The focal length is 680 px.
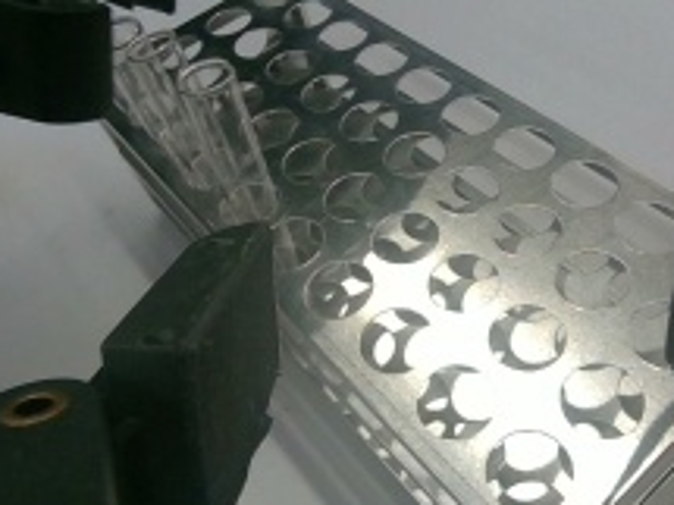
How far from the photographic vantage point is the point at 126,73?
0.802 ft

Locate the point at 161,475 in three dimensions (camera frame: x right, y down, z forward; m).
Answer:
(-0.018, 0.024, 0.075)

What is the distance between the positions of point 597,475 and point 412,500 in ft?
0.293

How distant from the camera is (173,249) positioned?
313 mm

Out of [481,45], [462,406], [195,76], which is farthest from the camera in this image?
[481,45]

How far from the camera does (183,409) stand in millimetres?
72

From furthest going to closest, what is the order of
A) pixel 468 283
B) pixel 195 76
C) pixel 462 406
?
pixel 195 76, pixel 468 283, pixel 462 406

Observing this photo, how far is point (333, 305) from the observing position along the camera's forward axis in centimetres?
18.0

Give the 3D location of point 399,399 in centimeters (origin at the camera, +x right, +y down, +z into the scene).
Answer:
(1.5, 3.5, 15.8)

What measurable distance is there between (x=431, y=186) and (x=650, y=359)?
7.9cm

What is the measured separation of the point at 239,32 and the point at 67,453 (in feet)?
0.760

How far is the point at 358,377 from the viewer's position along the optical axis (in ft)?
0.540

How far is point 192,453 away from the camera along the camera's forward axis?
0.241 ft

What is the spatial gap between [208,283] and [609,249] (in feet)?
0.396

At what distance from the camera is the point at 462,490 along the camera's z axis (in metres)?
0.141

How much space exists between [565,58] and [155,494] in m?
0.319

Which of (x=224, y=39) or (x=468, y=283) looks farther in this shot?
(x=224, y=39)

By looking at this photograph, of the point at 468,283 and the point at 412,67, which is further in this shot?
the point at 412,67

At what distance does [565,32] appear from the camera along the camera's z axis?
1.143 feet

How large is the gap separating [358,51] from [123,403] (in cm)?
19.7

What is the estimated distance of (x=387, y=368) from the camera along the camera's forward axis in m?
0.164

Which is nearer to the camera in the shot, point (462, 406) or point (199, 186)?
point (462, 406)

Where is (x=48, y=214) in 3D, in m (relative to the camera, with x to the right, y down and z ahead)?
(-0.137, -0.018, 0.349)
